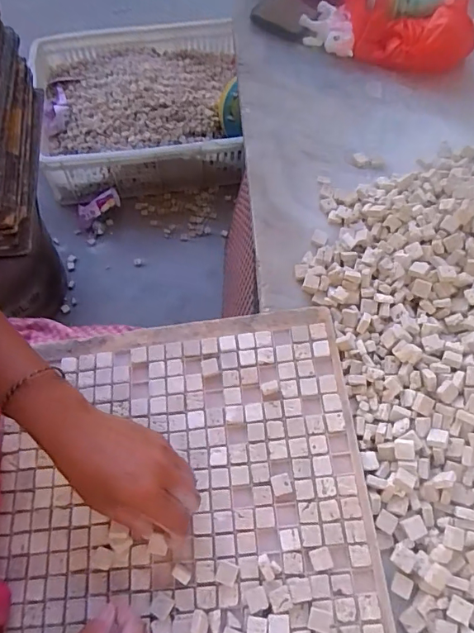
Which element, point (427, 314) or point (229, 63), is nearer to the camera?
point (427, 314)

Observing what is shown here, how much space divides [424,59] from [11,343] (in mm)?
618

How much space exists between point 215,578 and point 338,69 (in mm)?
625

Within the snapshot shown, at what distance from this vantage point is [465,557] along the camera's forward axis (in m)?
0.368

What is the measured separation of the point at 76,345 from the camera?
19.09 inches

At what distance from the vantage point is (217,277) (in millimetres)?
1076

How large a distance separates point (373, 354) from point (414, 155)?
286 millimetres

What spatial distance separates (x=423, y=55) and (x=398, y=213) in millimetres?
277

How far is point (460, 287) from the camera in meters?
0.463

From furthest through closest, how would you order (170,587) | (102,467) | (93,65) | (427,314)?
(93,65) > (427,314) > (170,587) > (102,467)

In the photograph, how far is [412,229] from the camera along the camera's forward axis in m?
0.498

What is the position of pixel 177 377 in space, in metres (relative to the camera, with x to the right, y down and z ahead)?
(-0.057, 0.058, 0.456)

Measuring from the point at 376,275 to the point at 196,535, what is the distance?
297 mm

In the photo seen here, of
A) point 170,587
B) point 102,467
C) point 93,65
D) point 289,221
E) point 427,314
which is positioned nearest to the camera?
point 102,467

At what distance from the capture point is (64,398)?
35.8 cm

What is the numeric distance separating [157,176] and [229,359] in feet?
2.477

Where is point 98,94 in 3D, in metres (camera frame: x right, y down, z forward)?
(-0.316, -0.507, 1.089)

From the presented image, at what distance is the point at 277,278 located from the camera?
0.511 m

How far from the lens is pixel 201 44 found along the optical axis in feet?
3.891

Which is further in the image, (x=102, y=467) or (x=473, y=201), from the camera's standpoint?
(x=473, y=201)

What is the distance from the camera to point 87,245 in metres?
1.078

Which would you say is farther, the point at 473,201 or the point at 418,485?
the point at 473,201

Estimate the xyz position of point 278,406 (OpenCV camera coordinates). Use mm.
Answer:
(38, 83, 436)
